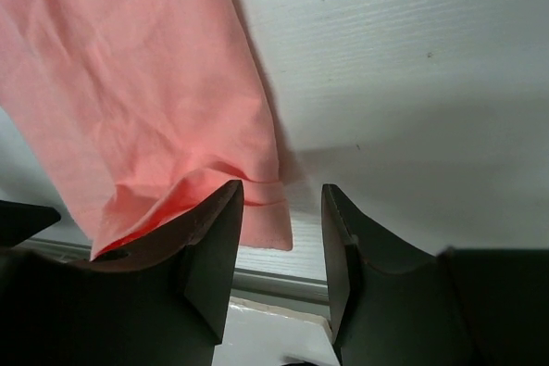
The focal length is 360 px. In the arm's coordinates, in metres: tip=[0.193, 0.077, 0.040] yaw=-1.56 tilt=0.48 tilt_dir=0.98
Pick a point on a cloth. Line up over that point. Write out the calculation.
Cloth: at (132, 92)
Where the gripper would land: (310, 149)
Gap right in the image ≈ -0.098 m
Gap up in the image ≈ 0.014 m
Image right, in the arm's axes = (cos(yaw), sin(yaw)) = (cos(-1.56), sin(-1.56)) = (0.011, -1.000)
Image up, in the arm's axes = (-sin(yaw), cos(yaw)) = (1.000, 0.011)
Move = gap right * image right + gap up * image up = -0.098 * (0.011, -1.000) + 0.014 * (1.000, 0.011) = (0.013, 0.098) m
Target = tip + move = (0.193, 0.077) + (0.013, 0.098) = (0.206, 0.175) m
Distance to move = sqrt(0.013^2 + 0.098^2) = 0.099 m
Already lined up (within 0.02 m)? 0.099 >= 0.02, so no
